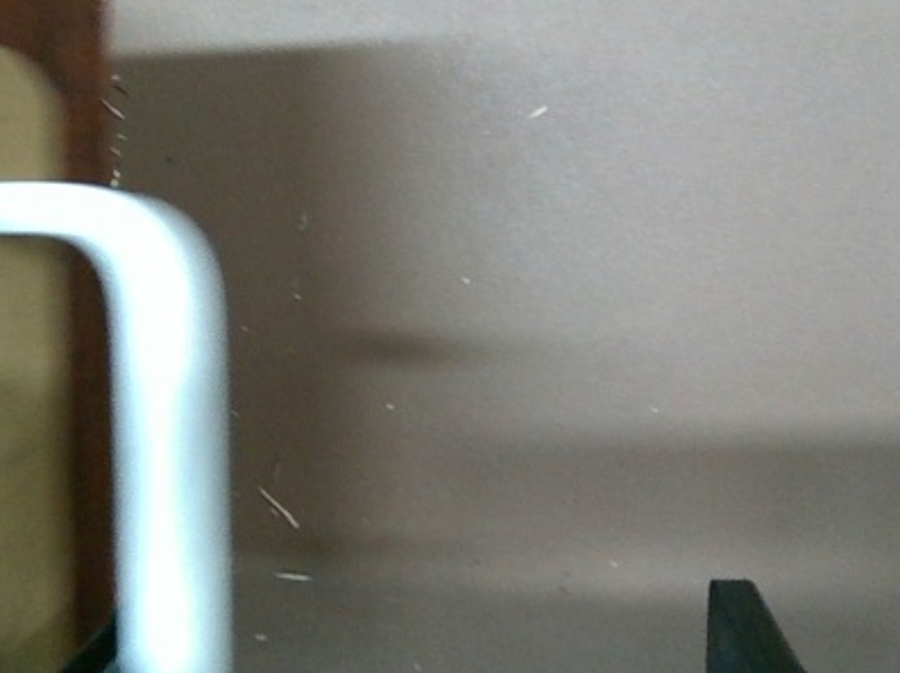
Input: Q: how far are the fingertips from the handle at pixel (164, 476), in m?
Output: 0.066
